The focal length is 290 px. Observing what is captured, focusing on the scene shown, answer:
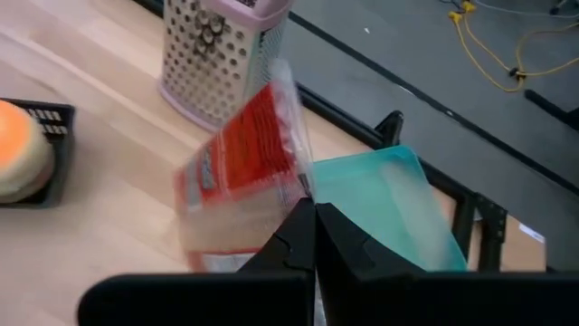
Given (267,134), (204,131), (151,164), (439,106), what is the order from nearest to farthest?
(267,134) < (151,164) < (204,131) < (439,106)

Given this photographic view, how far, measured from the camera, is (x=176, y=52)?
0.33 meters

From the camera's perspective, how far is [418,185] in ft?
1.35

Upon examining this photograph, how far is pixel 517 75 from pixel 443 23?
73.2 cm

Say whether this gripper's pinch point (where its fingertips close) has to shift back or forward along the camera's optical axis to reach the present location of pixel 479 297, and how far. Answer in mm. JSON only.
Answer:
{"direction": "back", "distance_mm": 75}

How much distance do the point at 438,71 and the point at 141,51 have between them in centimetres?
210.8

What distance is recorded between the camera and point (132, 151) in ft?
1.20

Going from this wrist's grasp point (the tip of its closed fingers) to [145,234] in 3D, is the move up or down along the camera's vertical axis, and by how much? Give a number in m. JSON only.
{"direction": "down", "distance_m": 0.065}

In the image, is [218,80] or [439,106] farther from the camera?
[439,106]

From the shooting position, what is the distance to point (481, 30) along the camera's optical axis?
8.092 feet

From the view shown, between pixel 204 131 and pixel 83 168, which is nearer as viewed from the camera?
pixel 83 168

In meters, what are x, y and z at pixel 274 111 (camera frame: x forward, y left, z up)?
(0.106, 0.005, 0.018)

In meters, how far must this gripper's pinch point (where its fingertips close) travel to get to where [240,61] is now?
0.23

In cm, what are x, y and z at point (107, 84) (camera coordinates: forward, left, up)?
(39.3, 24.4, 10.3)

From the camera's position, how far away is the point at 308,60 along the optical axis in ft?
5.59

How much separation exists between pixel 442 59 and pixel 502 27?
3.323ft

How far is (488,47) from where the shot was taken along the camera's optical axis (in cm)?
238.5

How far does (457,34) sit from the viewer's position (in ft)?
7.63

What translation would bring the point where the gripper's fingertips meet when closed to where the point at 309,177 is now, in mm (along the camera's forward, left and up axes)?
(-7, 3, 13)

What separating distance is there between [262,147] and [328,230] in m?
0.05

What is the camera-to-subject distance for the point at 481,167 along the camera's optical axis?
1.77 meters

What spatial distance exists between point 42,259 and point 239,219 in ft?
0.95

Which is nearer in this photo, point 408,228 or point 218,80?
point 218,80

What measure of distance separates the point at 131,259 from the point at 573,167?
9.134 ft

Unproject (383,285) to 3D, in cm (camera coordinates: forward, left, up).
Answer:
(4.6, -1.5, -2.0)

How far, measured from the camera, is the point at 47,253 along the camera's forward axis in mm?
299

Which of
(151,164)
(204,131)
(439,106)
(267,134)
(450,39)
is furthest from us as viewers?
(450,39)
